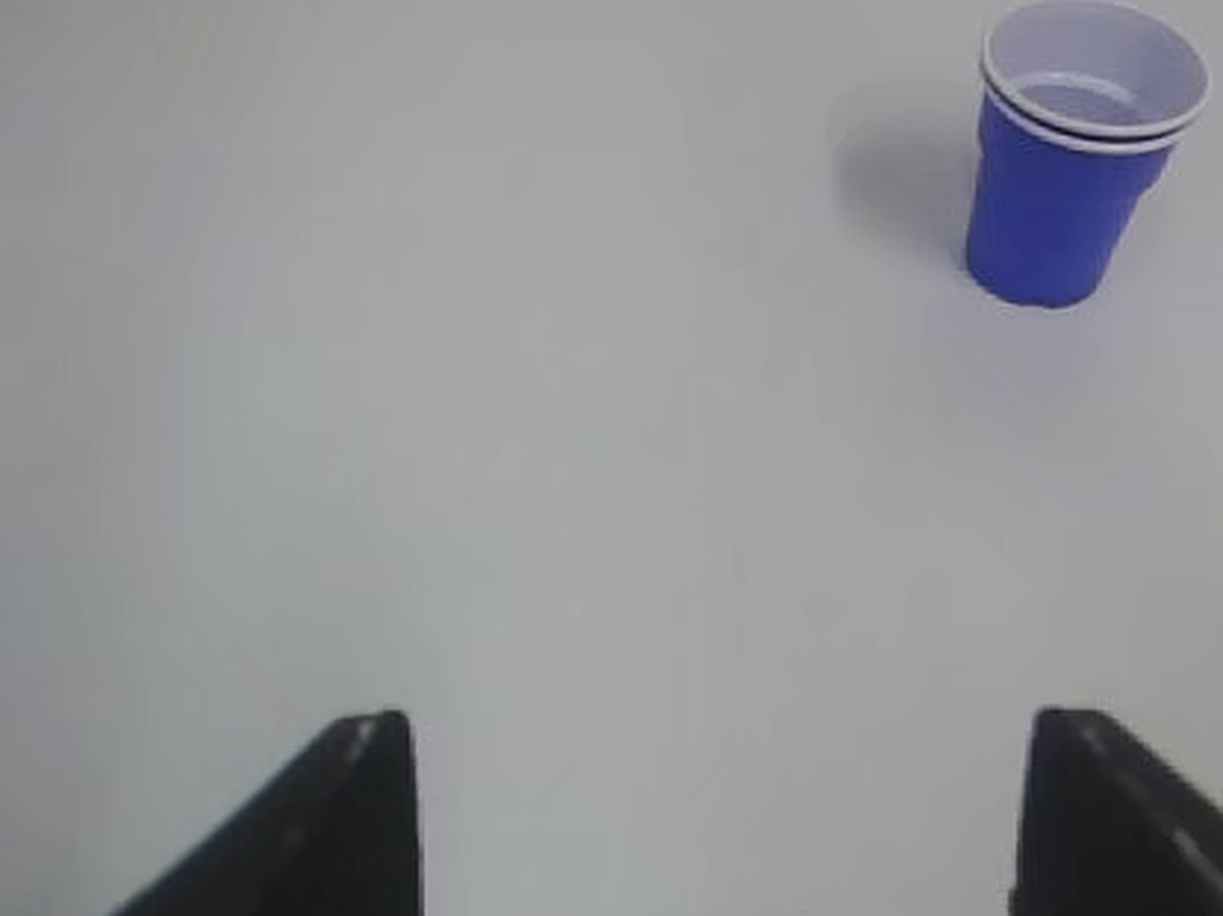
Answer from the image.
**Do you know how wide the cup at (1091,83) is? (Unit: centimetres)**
About 5.8 cm.

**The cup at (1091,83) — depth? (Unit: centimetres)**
About 50.5 cm.

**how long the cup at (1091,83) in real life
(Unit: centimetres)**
About 10.2 cm.

